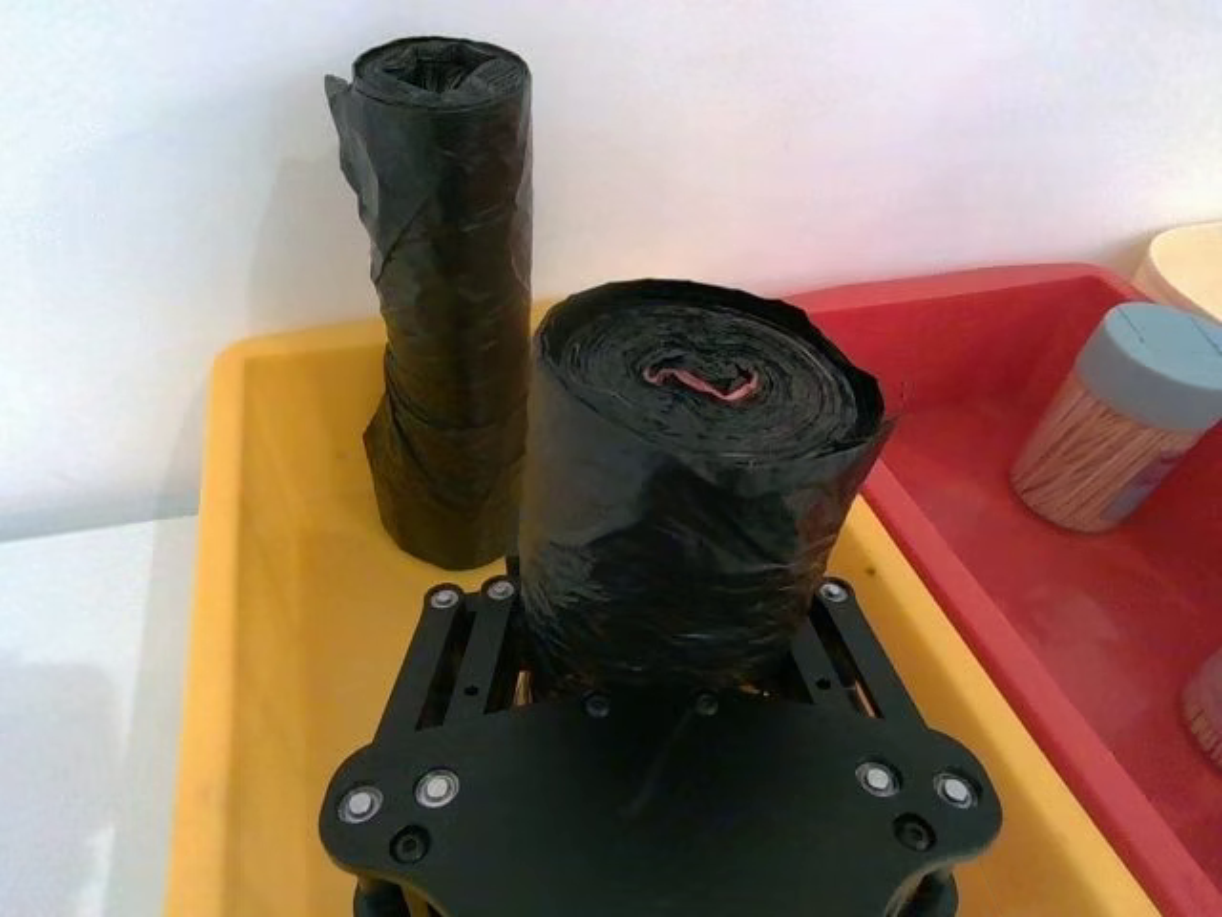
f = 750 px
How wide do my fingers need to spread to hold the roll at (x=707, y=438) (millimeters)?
About 48 millimeters.

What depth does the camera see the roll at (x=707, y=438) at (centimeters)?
That's 9.9 centimeters.

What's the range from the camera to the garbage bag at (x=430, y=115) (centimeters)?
Roughly 17.6 centimeters from the viewpoint.

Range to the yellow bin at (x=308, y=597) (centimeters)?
Looks like 26.1 centimeters.

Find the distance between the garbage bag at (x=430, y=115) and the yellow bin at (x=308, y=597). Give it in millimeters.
Straight line: 167 millimeters.

